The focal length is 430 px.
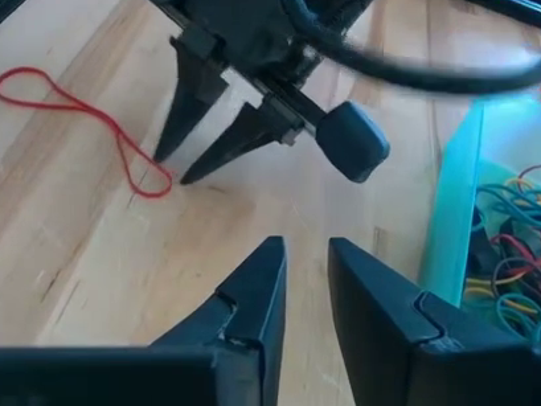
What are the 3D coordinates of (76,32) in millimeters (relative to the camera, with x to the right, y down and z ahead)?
(-158, -138, 345)

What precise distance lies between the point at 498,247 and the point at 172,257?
0.227 meters

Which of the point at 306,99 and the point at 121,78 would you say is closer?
the point at 306,99

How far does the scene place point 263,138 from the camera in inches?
10.60

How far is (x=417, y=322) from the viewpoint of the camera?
2.60 inches

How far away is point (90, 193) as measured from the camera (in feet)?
0.889

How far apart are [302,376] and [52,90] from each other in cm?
25.7

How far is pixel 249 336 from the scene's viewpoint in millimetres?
61

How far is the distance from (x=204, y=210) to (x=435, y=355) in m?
0.238

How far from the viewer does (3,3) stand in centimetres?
34.0

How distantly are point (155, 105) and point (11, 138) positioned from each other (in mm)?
99

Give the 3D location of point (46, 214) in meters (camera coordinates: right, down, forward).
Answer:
(-0.132, 0.007, 0.256)

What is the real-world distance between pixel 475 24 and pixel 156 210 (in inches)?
18.88

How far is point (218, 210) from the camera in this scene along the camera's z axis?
0.289 metres

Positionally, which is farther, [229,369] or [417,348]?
[417,348]

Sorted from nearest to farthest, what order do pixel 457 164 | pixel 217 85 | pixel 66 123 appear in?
pixel 217 85, pixel 66 123, pixel 457 164

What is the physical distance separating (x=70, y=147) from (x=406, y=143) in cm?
26.7

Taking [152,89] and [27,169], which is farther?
[152,89]

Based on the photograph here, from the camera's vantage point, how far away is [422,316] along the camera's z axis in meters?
0.068

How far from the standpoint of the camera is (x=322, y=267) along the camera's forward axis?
0.936 ft

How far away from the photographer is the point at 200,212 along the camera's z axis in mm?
284

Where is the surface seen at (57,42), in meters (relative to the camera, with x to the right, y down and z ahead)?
(-0.167, -0.125, 0.333)

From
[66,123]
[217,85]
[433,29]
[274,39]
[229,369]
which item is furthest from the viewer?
[433,29]
